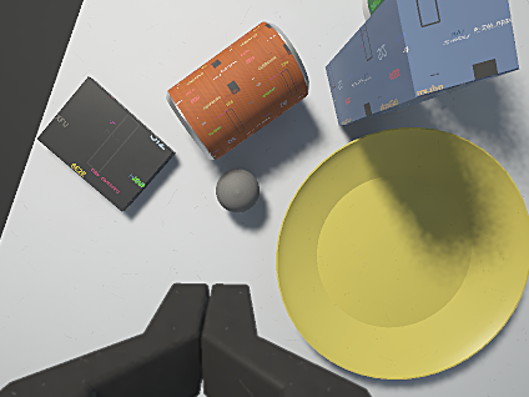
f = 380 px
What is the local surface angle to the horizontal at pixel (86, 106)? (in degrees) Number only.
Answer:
0
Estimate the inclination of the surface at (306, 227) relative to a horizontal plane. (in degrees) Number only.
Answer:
26
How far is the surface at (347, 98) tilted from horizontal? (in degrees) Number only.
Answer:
90
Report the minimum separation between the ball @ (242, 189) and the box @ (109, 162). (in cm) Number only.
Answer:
5.1
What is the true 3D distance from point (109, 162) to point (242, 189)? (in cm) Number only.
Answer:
13.4
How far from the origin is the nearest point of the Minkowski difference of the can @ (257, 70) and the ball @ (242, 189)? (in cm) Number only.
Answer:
1.6
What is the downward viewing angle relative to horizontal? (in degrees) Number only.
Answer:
84
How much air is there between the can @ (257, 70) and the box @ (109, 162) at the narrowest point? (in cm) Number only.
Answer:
2.6
